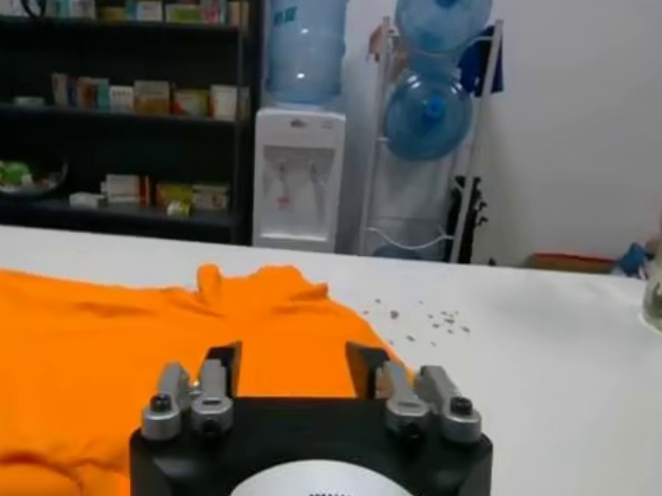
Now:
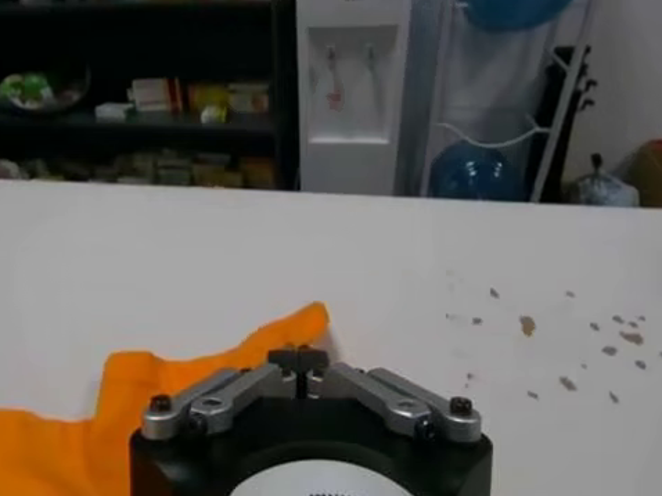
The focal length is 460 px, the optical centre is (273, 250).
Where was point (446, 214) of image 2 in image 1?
[355, 262]
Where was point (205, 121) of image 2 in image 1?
[170, 213]
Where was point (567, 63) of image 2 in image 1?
[462, 188]
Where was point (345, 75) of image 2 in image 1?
[292, 184]
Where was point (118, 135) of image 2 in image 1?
[90, 220]
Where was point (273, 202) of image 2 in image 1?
[242, 252]
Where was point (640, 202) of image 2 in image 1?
hidden
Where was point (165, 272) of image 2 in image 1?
[172, 284]
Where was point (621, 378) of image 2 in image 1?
[439, 336]
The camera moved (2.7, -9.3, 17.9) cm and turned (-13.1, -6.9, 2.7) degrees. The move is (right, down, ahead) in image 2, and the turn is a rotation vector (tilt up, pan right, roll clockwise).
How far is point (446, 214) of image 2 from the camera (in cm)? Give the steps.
Same point in image 1: (355, 262)
Lens distortion: small
Without the rotation = (355, 262) rotated by (13.1, 6.9, -2.7) degrees = (414, 149)
Parallax in y = 149 − 214 = -65 px
Pixels from centre = 149 − 250 = -101 px
Depth = (focal length × move down − pixels from centre × move ahead) / parallax = (460 × (-9.3) − (-101) × 17.9) / (-65) = (-4278 − (-1807.9)) / (-65) = -2470.1 / (-65) = 38.0 cm
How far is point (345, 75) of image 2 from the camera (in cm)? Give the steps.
Same point in image 1: (292, 184)
Lens distortion: small
Without the rotation = (292, 184) rotated by (13.1, 6.9, -2.7) degrees = (345, 67)
Parallax in y = 67 − 75 = -8 px, too small to triangulate
Depth ≈ 126.5 cm
